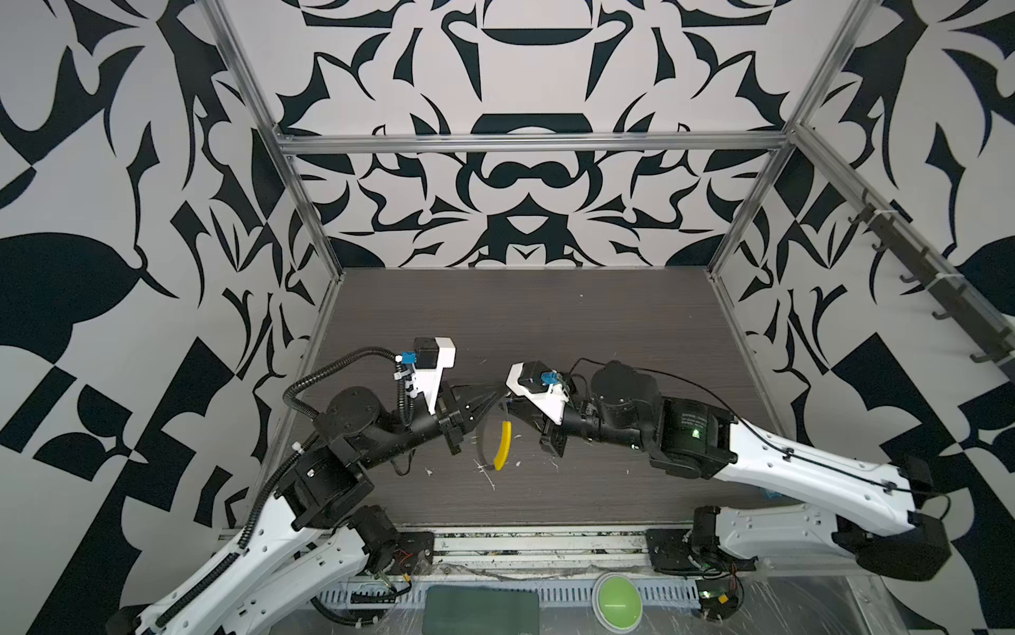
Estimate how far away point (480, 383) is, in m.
0.54
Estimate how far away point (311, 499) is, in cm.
45.6
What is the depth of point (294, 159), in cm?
98.8
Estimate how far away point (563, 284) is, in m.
1.23
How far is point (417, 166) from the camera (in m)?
1.01
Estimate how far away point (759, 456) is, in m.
0.43
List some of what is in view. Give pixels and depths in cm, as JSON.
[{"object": "small circuit board", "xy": [719, 598], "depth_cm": 71.3}, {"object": "white slotted cable duct", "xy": [338, 593], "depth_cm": 71.6}, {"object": "dark green pad", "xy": [477, 610], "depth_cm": 69.7}, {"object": "green round button", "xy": [616, 601], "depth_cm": 69.6}]
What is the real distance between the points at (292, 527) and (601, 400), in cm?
36.8
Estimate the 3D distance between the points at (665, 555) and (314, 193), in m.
1.16
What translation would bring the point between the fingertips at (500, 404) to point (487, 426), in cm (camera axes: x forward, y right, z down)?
1.2, -2.0, 3.6
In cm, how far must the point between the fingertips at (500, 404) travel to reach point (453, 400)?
10.5
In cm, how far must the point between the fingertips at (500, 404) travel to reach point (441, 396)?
11.3
